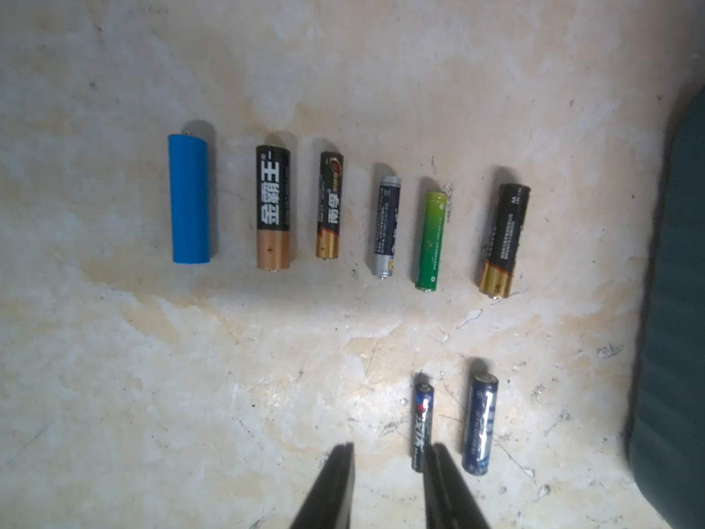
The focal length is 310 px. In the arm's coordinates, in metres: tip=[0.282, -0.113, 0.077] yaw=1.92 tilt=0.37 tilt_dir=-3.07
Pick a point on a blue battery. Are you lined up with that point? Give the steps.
Blue battery: at (188, 162)
Where the gripper would land: (384, 370)
Offset right in the picture ≈ -0.079 m
Offset up in the picture ≈ 0.092 m
Picture right, in the arm's axes = (cos(yaw), sin(yaw)) = (cos(1.92), sin(1.92)) = (-0.342, 0.940)
Picture up, in the arm's axes = (-sin(yaw), cos(yaw)) = (-0.940, -0.342)
Move = offset right * picture right + offset up * picture up = -0.079 * (-0.342, 0.940) + 0.092 * (-0.940, -0.342) = (-0.059, -0.106) m
New position = tip + move = (0.282, -0.113) + (-0.059, -0.106) = (0.223, -0.219) m
Distance to move = sqrt((-0.059)^2 + (-0.106)^2) = 0.121 m
Lined up (within 0.02 m)? 0.121 >= 0.02, so no
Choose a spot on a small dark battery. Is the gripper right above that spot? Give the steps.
Small dark battery: at (422, 390)
Where the gripper would land: (384, 370)
Offset right in the picture ≈ 0.018 m
Offset up in the picture ≈ -0.008 m
Picture right, in the arm's axes = (cos(yaw), sin(yaw)) = (cos(1.92), sin(1.92)) = (-0.342, 0.940)
Picture up, in the arm's axes = (-sin(yaw), cos(yaw)) = (-0.940, -0.342)
Move = offset right * picture right + offset up * picture up = 0.018 * (-0.342, 0.940) + (-0.008) * (-0.940, -0.342) = (0.001, 0.020) m
New position = tip + move = (0.282, -0.113) + (0.001, 0.020) = (0.283, -0.093) m
Distance to move = sqrt(0.001^2 + 0.020^2) = 0.02002 m
Lined up (within 0.02 m)? 0.02002 >= 0.02, so no
